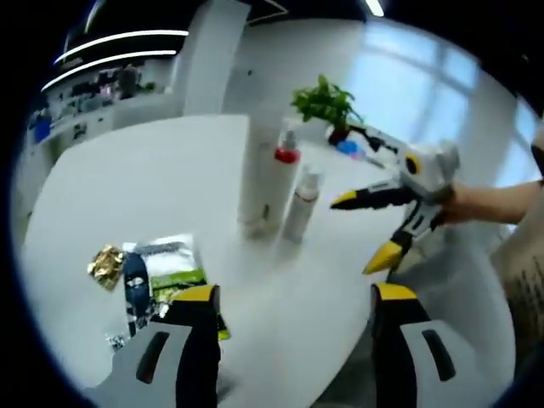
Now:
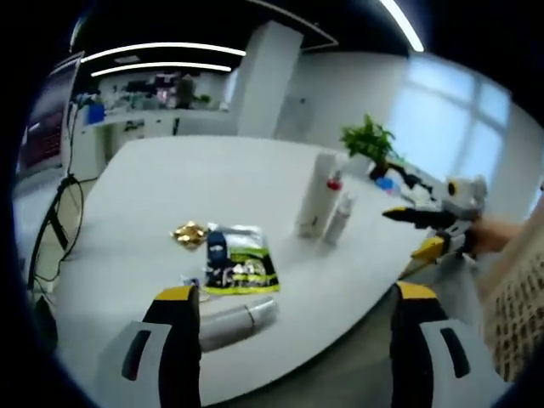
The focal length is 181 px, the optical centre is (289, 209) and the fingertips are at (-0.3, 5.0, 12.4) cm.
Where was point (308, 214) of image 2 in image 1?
[254, 205]
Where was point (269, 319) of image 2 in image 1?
[225, 383]
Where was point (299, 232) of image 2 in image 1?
[245, 232]
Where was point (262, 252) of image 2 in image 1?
[195, 276]
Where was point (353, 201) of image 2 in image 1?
[318, 177]
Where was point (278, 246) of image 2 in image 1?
[219, 259]
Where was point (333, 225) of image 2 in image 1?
[294, 213]
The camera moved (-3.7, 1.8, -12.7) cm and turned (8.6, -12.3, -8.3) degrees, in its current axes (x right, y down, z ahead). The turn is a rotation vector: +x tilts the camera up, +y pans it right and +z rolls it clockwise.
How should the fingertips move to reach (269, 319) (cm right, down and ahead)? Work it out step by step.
Same point in image 1: (225, 383)
Lens distortion: too large to triangulate
Depth by eye ≈ 21.7 cm
Right of the camera ≈ -2.8 cm
Down from the camera ≈ 15.3 cm
Offset = (right, down, depth) − fingertips = (-2.8, 15.3, 21.7) − (-0.3, 5.0, 12.4) = (-2.5, 10.3, 9.3) cm
If I closed now, would that point be between the fingertips? no
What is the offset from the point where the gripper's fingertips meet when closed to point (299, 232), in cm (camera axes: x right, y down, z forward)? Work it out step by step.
Same point in image 1: (245, 232)
Lens distortion: small
Corrected for the turn = (245, 232) rotated by (-8.6, 12.3, 8.3) degrees = (279, 255)
Parallax in y = 255 − 232 = 23 px
Pixels from centre = 255 − 209 = 46 px
Depth = (focal length × move down − pixels from centre × move ahead) / parallax = (181 × 1.8 − 46 × (-12.7)) / 23 = (325.8 − (-584.2)) / 23 = 910 / 23 = 39.6 cm
Right of the camera = (x − centre x) × depth / focal length = (299 − 289) × 39.6 / 181 = 2.2 cm
Down from the camera = (y − centre y) × depth / focal length = (232 − 209) × 39.6 / 181 = 5.0 cm
Offset = (right, down, depth) − fingertips = (2.2, 5.0, 39.6) − (-0.3, 5.0, 12.4) = (2.5, 0.0, 27.2) cm
If I closed now, would that point be between the fingertips? no
